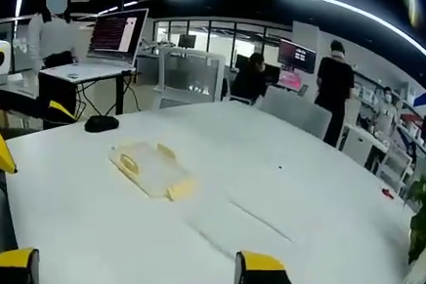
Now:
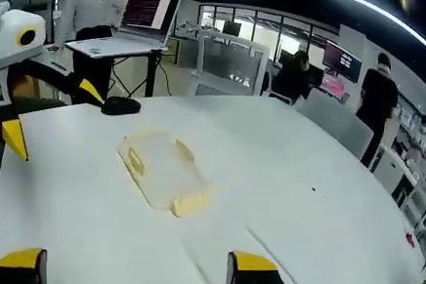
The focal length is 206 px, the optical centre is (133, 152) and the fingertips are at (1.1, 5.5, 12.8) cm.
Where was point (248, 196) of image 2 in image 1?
[226, 179]
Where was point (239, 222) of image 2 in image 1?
[223, 197]
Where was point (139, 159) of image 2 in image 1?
[133, 161]
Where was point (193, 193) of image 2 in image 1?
[180, 181]
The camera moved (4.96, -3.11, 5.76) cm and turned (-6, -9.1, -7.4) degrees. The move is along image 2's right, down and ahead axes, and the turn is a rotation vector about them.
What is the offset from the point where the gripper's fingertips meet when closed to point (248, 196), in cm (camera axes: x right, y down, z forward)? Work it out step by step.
Same point in image 1: (226, 179)
Lens distortion: too large to triangulate
Estimated depth ≈ 30.7 cm
Right of the camera ≈ 19.7 cm
Down from the camera ≈ 7.6 cm
From the fingertips = (right, down, depth) − fingertips = (19.7, 7.6, 30.7) − (1.1, 5.5, 12.8) = (18.6, 2.1, 17.9) cm
Between the fingers? no
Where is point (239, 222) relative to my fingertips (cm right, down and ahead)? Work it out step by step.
Same point in image 1: (223, 197)
Lens distortion: too large to triangulate
Estimated depth ≈ 26.4 cm
Right of the camera ≈ 15.8 cm
Down from the camera ≈ 10.3 cm
From the fingertips = (right, down, depth) − fingertips = (15.8, 10.3, 26.4) − (1.1, 5.5, 12.8) = (14.7, 4.8, 13.6) cm
Between the fingers? no
